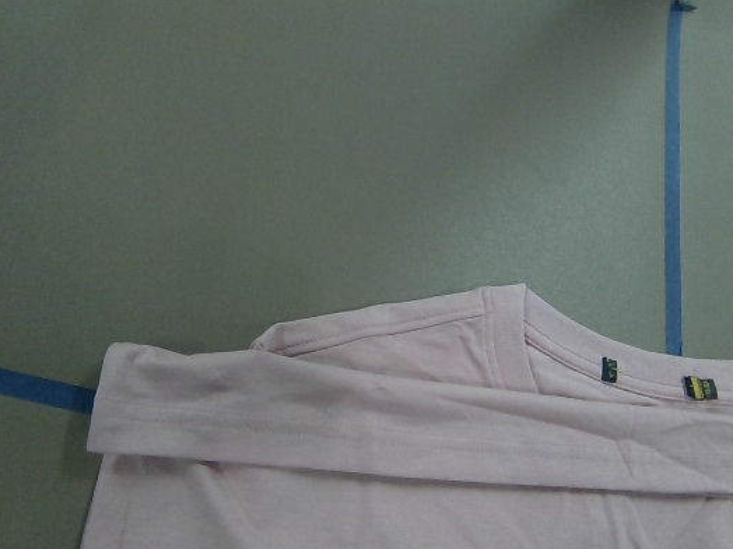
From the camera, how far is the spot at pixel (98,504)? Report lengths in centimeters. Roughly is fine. 25
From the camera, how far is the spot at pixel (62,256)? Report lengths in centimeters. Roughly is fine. 29
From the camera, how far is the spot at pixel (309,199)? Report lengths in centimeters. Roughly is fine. 32
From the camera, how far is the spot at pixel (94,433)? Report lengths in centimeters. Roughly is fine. 26
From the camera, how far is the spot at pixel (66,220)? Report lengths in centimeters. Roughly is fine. 29
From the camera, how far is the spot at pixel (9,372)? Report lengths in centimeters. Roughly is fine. 27
